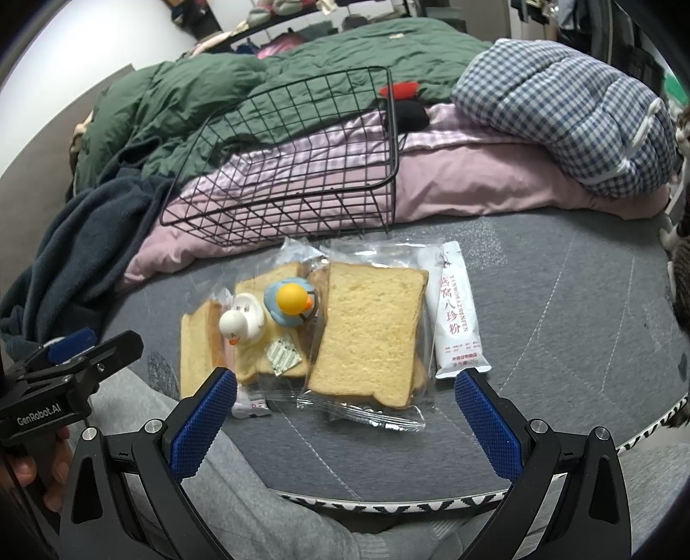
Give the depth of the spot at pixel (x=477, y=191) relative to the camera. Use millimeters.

Its depth is about 280 mm.

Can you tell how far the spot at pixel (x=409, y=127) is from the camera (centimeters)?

32.9 cm or so.

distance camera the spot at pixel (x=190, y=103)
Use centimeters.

Approximately 56.0 cm.

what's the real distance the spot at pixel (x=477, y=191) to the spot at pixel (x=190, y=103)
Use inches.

They're about 32.7 in apart.

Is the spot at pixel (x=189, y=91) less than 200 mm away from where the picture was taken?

nope

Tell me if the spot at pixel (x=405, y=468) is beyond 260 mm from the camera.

nope

